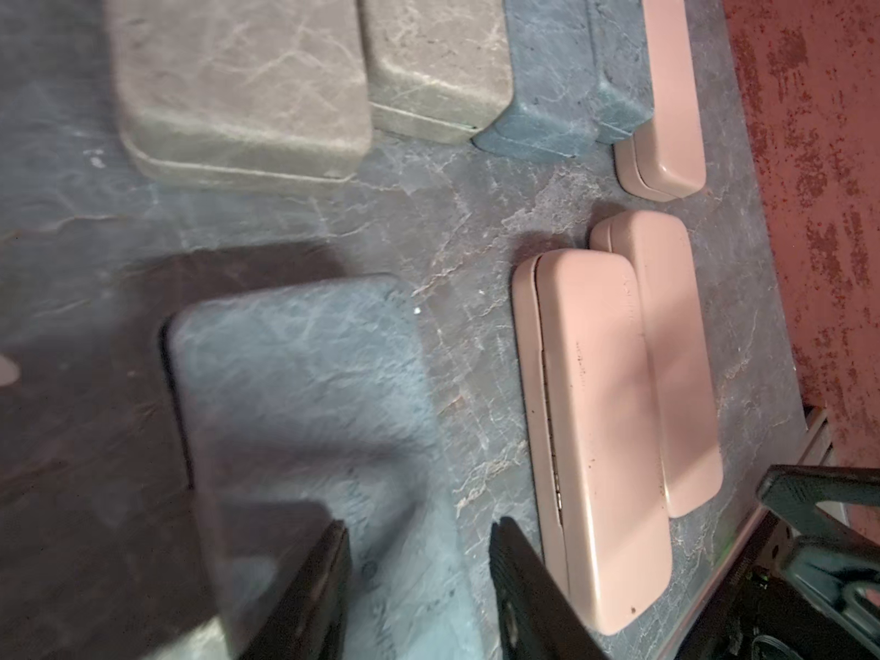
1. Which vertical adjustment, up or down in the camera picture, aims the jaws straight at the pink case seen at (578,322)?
up
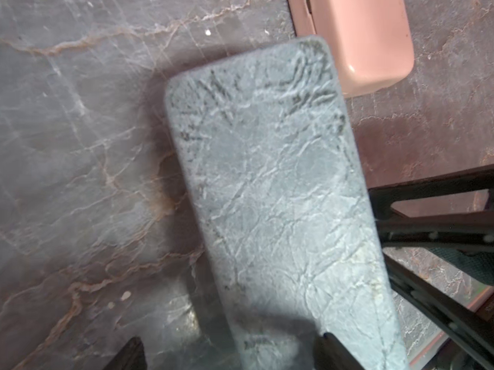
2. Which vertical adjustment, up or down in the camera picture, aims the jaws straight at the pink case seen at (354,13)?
up
